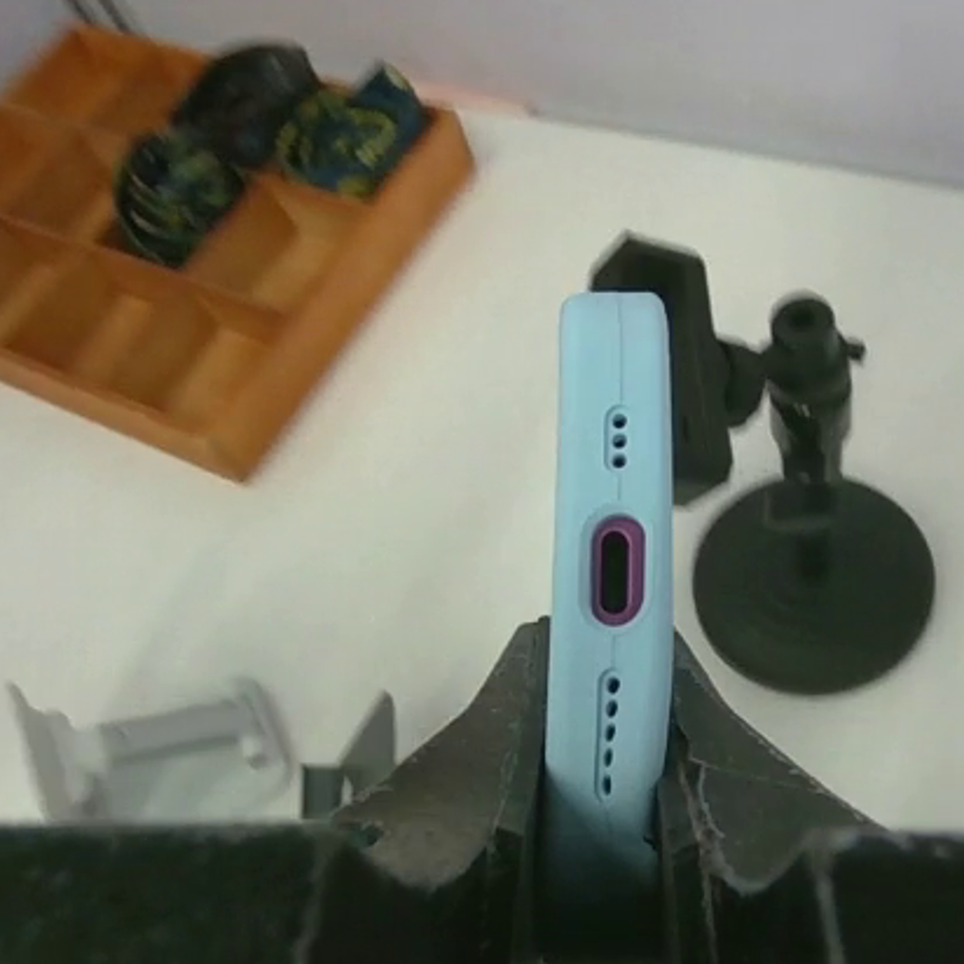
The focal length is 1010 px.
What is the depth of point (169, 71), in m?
0.706
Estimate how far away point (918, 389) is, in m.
0.523
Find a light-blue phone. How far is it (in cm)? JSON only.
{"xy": [614, 494], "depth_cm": 10.4}
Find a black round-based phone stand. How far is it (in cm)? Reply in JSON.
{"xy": [815, 581], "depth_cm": 46.6}
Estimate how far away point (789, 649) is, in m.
0.456
